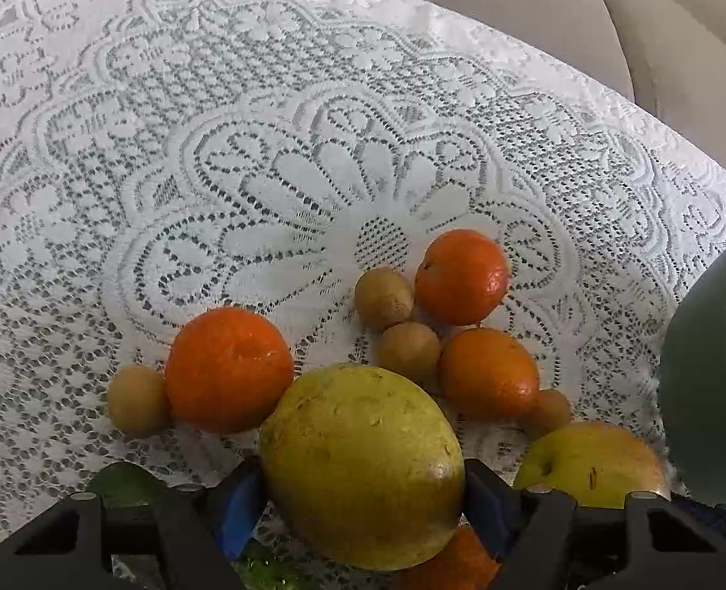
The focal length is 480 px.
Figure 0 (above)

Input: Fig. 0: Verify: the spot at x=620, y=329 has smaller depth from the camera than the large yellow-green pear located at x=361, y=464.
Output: No.
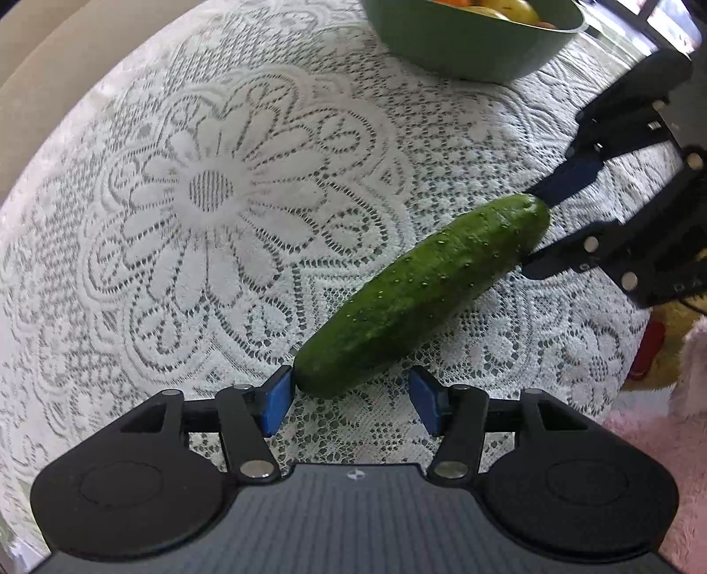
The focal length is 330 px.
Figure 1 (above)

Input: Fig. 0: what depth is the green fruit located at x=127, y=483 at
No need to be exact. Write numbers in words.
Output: Five inches.
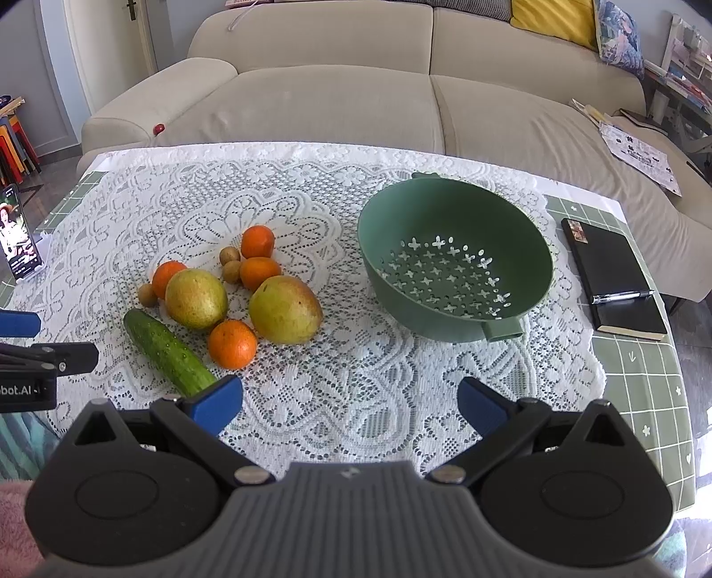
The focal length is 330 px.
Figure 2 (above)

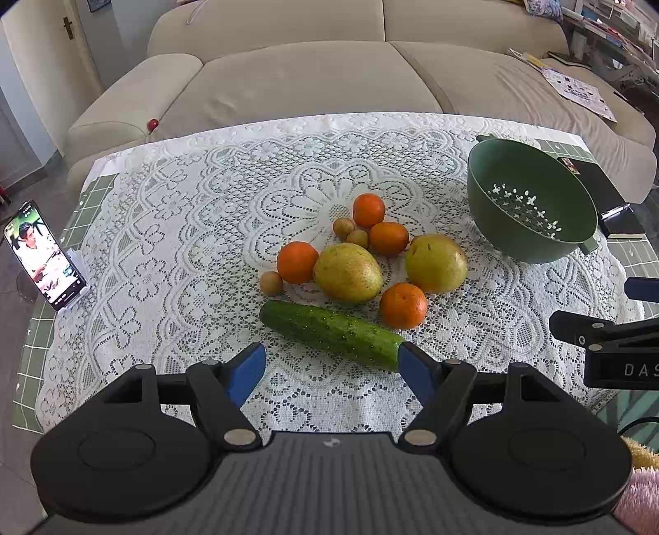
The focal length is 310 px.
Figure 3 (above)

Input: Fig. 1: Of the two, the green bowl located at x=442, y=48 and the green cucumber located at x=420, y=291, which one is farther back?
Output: The green bowl.
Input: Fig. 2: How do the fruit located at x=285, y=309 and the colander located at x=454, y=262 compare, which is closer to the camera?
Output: The fruit.
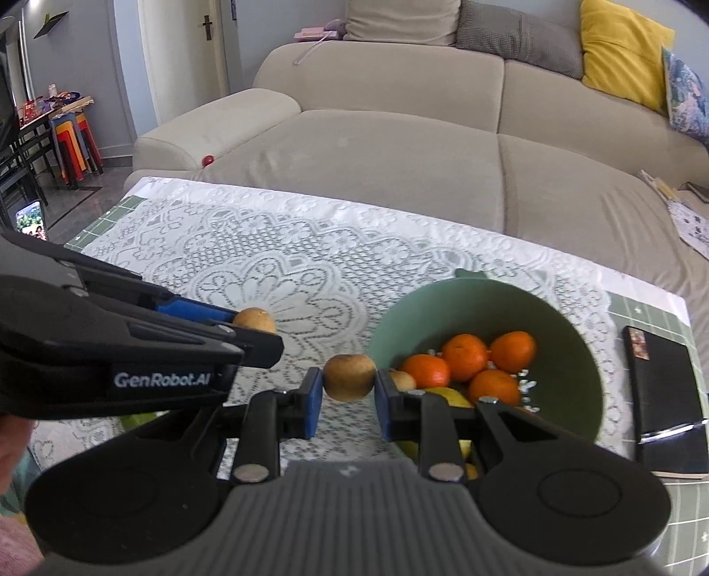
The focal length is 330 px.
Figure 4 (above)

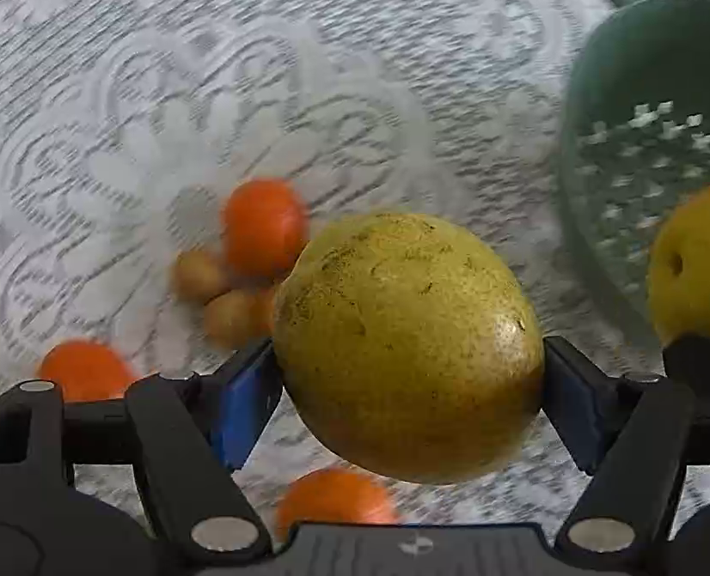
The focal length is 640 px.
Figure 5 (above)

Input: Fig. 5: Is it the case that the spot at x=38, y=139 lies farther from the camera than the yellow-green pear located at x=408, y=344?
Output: Yes.
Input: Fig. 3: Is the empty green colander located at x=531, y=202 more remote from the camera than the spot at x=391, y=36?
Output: No.
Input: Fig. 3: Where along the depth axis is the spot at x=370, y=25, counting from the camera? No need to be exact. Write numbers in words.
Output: Thirty-five inches.
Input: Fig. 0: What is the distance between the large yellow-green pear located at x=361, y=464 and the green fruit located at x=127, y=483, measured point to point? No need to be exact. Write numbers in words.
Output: Three inches.
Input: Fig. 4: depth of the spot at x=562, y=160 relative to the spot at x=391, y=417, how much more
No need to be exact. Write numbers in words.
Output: Twenty-six inches.
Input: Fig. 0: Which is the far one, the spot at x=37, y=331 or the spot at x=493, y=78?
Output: The spot at x=493, y=78.
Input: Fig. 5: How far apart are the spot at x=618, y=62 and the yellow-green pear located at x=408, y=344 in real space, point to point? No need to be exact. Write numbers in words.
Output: Nine inches.
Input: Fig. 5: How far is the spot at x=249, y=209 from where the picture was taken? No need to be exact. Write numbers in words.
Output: Eleven inches.
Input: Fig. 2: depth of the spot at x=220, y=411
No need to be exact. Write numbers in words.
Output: Four inches.
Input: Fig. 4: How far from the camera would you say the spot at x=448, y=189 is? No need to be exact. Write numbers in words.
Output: Twenty-four inches.
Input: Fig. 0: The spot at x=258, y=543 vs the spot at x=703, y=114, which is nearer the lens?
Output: The spot at x=258, y=543.
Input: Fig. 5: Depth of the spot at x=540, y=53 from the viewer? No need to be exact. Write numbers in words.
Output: Fourteen inches.
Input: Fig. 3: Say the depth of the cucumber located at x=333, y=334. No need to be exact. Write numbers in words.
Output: Eleven inches.
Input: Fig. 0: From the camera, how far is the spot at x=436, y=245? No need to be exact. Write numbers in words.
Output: Eight inches.
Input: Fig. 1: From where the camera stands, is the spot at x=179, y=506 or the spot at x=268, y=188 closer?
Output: The spot at x=179, y=506.
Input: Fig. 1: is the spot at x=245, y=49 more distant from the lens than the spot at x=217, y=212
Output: Yes.
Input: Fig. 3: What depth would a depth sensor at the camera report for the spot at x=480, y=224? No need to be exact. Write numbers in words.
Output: Thirteen inches.
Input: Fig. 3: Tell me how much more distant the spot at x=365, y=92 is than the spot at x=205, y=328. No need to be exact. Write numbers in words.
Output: Twelve inches.
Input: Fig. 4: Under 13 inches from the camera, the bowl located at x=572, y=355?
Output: Yes.
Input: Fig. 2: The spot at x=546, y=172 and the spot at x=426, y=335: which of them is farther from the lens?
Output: The spot at x=546, y=172.
